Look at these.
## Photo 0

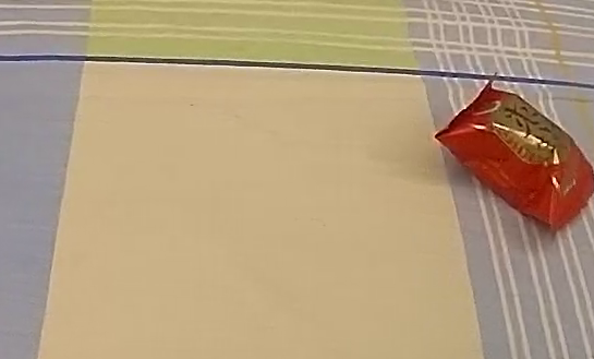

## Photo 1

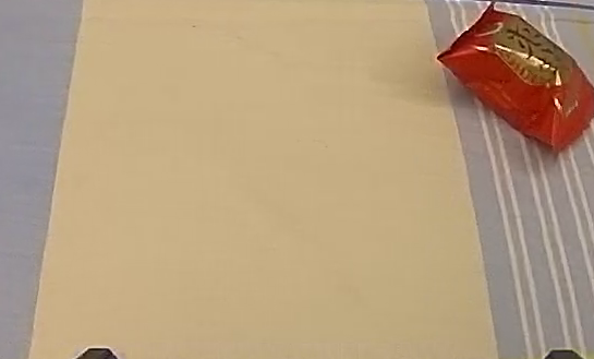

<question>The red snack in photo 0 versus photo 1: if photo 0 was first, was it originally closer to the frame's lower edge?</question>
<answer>Yes</answer>
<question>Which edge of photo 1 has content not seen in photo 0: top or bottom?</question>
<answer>Bottom</answer>
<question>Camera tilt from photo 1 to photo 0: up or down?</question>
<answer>Up</answer>
